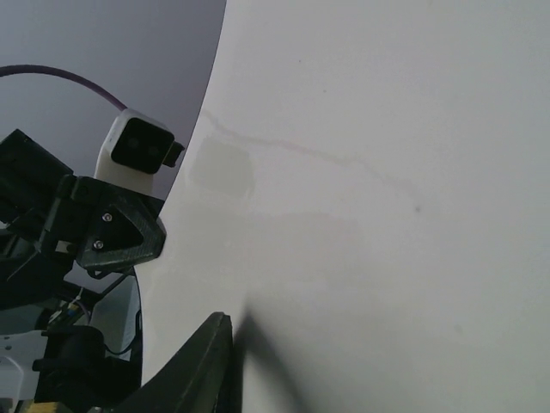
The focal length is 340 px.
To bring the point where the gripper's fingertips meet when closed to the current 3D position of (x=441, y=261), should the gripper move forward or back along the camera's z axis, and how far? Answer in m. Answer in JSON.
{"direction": "back", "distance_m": 0.024}

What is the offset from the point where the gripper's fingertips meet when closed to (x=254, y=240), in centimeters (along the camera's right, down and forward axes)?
(-0.9, -2.1, 3.6)

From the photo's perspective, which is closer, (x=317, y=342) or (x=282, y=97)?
(x=317, y=342)

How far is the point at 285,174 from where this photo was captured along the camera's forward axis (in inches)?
5.04

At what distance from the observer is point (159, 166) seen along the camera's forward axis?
282mm

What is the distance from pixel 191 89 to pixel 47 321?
390 mm

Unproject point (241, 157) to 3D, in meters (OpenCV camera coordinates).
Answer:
(-0.015, -0.024, 0.161)

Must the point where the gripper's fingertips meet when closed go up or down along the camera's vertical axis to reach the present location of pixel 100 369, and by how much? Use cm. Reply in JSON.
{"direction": "down", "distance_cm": 17.4}

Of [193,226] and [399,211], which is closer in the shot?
[399,211]

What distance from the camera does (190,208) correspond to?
0.193m

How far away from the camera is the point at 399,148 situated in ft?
0.296

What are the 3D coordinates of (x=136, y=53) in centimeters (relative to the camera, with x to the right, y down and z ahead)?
(-20.3, -22.6, 49.2)

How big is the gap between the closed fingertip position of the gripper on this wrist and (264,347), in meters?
0.014

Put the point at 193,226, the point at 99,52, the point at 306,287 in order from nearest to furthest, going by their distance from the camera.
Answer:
the point at 306,287 → the point at 193,226 → the point at 99,52

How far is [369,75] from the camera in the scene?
0.108 metres

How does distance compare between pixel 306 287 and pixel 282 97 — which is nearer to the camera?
pixel 306 287

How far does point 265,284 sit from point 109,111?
0.531 meters

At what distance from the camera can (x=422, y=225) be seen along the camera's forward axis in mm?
78

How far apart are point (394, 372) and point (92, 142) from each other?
61.9 centimetres

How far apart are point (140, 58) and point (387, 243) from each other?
0.525m

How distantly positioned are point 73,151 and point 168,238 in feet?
1.564

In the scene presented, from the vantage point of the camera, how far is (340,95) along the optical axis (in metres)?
0.117

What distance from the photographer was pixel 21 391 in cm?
37.7

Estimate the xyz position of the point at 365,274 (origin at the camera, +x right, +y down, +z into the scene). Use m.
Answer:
(0.024, 0.017, 0.086)

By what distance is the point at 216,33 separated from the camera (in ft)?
1.620

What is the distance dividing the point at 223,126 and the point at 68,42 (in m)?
0.429

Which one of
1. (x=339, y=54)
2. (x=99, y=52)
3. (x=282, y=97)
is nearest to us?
(x=339, y=54)
